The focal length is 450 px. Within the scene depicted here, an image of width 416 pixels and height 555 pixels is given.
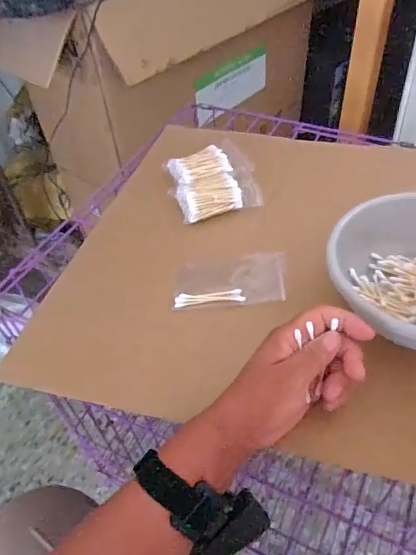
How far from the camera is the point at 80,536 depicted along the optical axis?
32.1 centimetres

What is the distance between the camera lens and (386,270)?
18.39 inches

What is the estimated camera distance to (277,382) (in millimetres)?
341

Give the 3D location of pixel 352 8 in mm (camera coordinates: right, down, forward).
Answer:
(403, -747, 1246)

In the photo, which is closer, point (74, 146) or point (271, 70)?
point (74, 146)

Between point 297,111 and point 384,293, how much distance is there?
3.765ft

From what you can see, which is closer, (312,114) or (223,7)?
(223,7)

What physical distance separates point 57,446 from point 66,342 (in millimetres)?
558

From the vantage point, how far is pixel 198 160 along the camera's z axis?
617mm

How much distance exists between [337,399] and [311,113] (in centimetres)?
131.5

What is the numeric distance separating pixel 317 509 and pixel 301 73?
117.0 cm

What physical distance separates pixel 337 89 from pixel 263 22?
393mm

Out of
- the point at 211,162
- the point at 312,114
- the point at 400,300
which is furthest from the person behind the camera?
the point at 312,114

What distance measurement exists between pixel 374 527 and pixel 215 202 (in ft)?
2.241

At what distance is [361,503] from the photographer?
33.85 inches

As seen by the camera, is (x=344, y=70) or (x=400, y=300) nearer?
(x=400, y=300)

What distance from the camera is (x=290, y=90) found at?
1354mm

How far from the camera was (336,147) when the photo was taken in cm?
65.9

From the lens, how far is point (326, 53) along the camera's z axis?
1.349 meters

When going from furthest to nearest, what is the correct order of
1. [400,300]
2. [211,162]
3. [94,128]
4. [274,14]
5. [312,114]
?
[312,114]
[274,14]
[94,128]
[211,162]
[400,300]

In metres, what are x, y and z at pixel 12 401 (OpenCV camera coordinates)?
(-0.454, 0.290, 1.077)

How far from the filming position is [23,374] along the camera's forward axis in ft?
1.583

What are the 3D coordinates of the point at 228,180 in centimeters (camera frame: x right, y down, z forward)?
(2.7, -12.3, 57.5)
